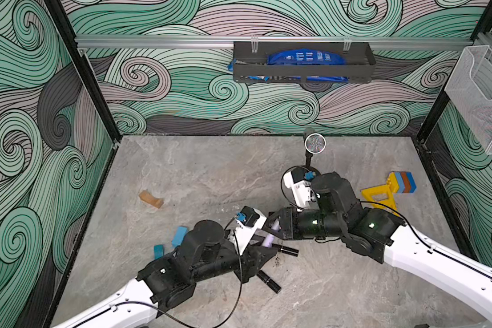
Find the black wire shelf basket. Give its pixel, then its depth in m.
(255, 62), 0.941 m
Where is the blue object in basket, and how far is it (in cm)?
(291, 57), 94.5 cm
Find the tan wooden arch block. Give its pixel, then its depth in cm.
(144, 195), 105.3 cm
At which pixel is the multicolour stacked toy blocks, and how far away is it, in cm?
(405, 182), 105.9 cm
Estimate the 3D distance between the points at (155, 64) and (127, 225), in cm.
52.2
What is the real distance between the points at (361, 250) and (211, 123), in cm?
82.0
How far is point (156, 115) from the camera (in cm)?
119.2
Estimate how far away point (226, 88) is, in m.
1.13
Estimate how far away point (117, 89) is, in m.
1.13
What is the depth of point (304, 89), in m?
1.14
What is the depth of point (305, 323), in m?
0.81
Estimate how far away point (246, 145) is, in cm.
121.2
